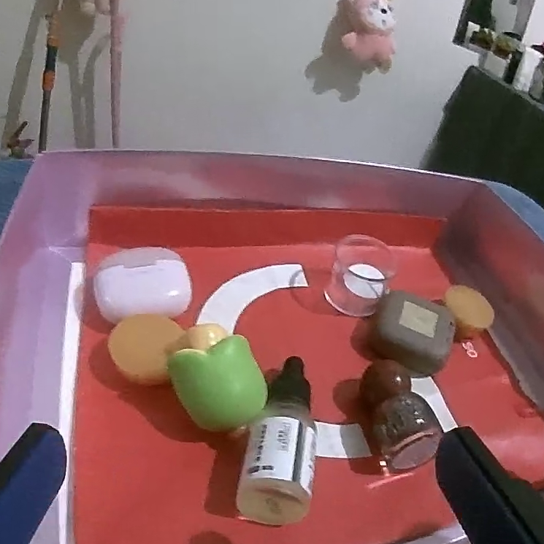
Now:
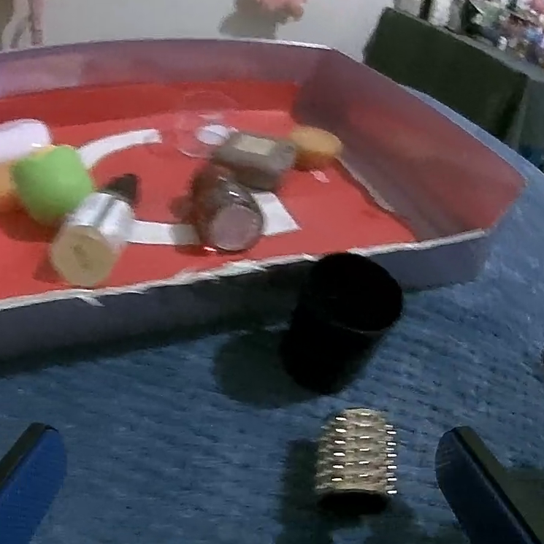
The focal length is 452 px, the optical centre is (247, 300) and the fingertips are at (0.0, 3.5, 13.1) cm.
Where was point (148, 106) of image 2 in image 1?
[289, 235]
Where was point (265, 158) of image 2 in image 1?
[431, 342]
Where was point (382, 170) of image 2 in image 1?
[523, 342]
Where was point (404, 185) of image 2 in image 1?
[543, 364]
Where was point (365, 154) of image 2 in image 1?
[507, 318]
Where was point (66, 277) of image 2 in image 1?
[249, 515]
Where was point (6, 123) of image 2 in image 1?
[135, 251]
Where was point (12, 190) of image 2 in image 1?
[165, 375]
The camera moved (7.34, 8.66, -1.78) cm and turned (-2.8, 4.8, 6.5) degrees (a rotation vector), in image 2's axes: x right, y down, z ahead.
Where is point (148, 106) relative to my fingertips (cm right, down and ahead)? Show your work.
Same point in image 1: (289, 235)
Lens distortion: too large to triangulate
Estimated depth ≈ 31.2 cm
Right of the camera ≈ -7.4 cm
Down from the camera ≈ -14.6 cm
Offset = (right, down, depth) − fingertips = (-7.4, -14.6, 31.2) − (0.0, 3.5, 13.1) = (-7.4, -18.1, 18.1) cm
Would closing now pinch that exact spot? no
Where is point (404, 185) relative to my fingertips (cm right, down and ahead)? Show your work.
Same point in image 1: (543, 364)
Lens distortion: too large to triangulate
Estimated depth ≈ 28.5 cm
Right of the camera ≈ 10.7 cm
Down from the camera ≈ -7.8 cm
Offset = (right, down, depth) − fingertips = (10.7, -7.8, 28.5) − (0.0, 3.5, 13.1) = (10.7, -11.3, 15.4) cm
Would closing now pinch that exact spot? no
